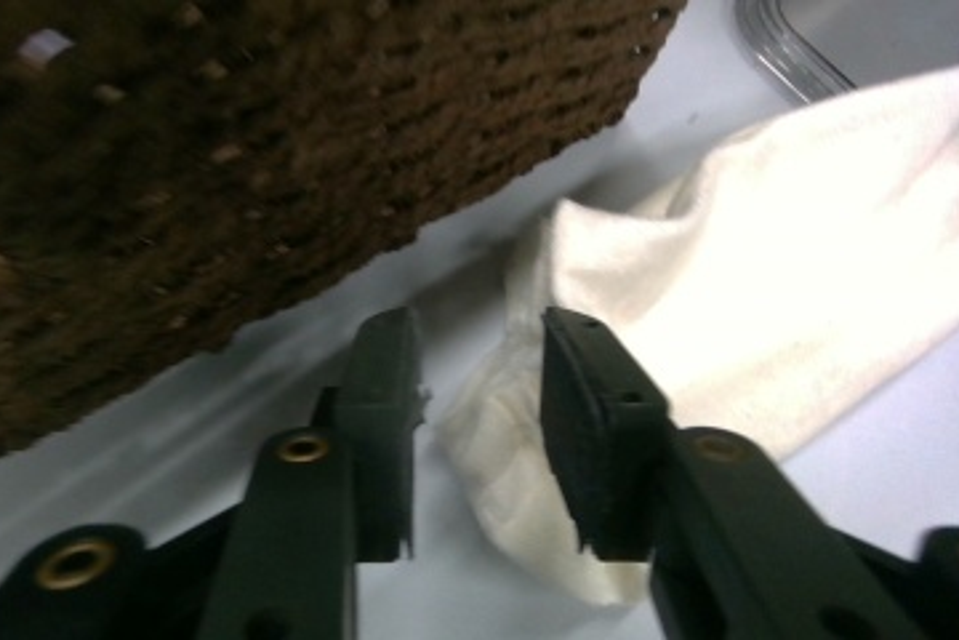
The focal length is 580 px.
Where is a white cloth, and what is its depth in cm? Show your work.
Location: (789, 273)
Endpoints: (650, 197), (836, 418)
Apparent size = sqrt((836 - 650)^2 + (418 - 197)^2) = 289 px
Real size ≈ 7.3 cm
Depth = focal length * real size / apparent size = 580 * 7.3 / 289 = 14.7 cm
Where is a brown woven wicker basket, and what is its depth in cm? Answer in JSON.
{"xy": [147, 161], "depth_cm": 7.9}
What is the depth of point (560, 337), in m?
0.090
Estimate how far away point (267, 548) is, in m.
0.057
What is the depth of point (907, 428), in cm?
14.9
